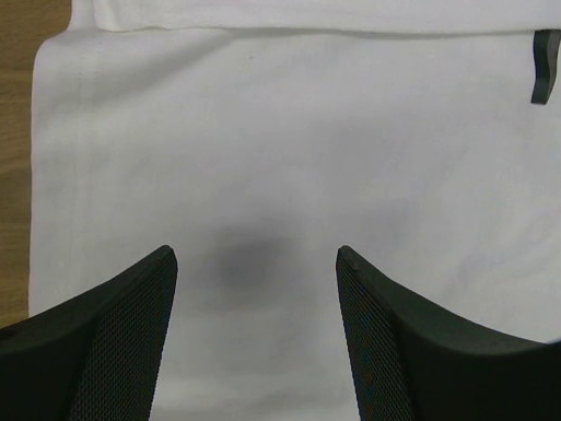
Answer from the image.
Point x=494, y=193 is how far from the camera, in inches? A rough figure will do.
Close to 7 inches.

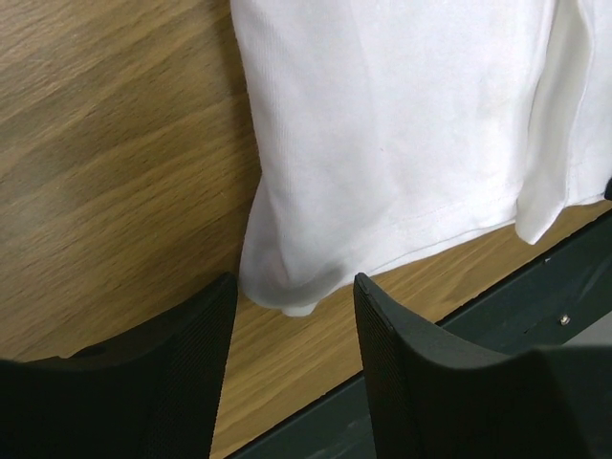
Point x=22, y=227 is how far from the camera, in inches? A rough figure will do.
Close to 4 inches.

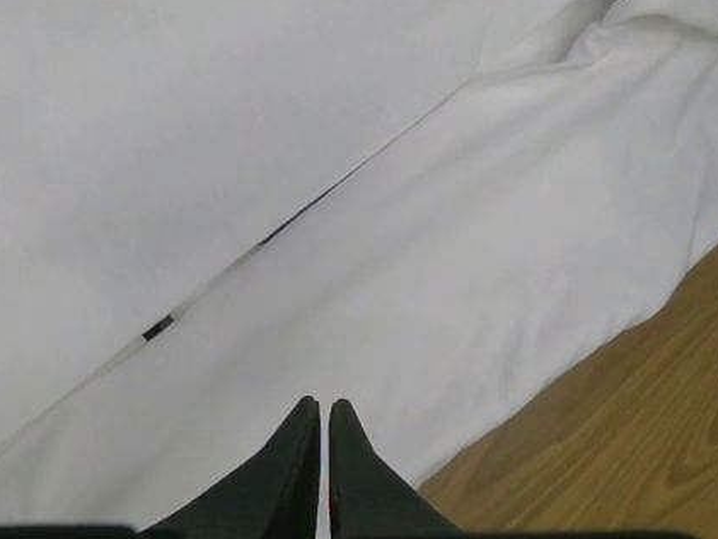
Point x=548, y=16 is how far from the camera, in inches? A rough figure will do.
Close to 11 inches.

